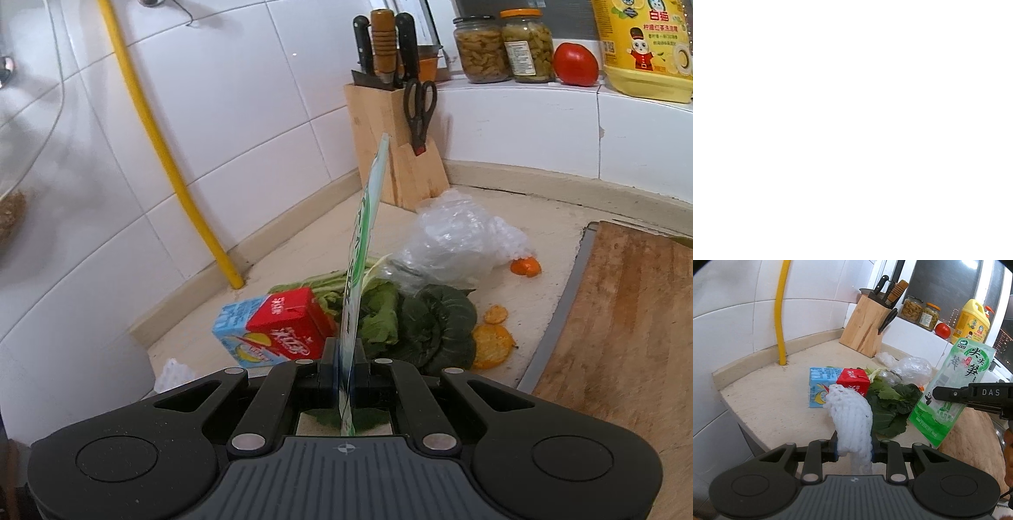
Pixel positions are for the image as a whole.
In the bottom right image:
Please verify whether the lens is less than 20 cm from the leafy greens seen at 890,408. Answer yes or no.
No.
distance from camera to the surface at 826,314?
47.2 cm.
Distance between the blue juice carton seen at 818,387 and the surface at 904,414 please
18.3 cm.
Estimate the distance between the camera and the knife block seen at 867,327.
47.3 cm.
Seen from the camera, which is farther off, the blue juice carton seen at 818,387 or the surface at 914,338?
The surface at 914,338.
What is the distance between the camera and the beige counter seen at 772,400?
25.5 cm.
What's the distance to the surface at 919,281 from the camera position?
47.6 cm.
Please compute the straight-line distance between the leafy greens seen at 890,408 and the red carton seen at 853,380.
10.6 cm.
